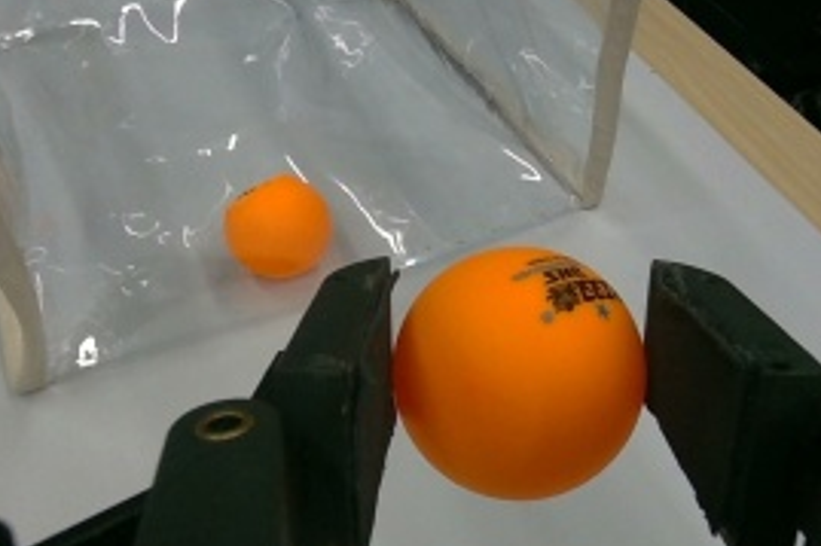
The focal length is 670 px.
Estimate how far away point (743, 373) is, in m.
0.070
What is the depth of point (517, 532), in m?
0.219
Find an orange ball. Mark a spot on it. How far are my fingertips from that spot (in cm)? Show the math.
Where the fingertips would meet: pixel (518, 312), depth ≈ 11.2 cm
Orange ball: pixel (517, 343), depth ≈ 7.8 cm
Forward = object depth − fingertip depth = 7.8 − 11.2 = -3.4 cm
Right of the fingertips ≈ -0.3 cm
Down from the fingertips ≈ 0.2 cm
Distance = √(forward² + right² + down²) = √((-3.4)² + (-0.3)² + 0.2²) = 3.4 cm
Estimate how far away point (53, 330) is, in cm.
24.0
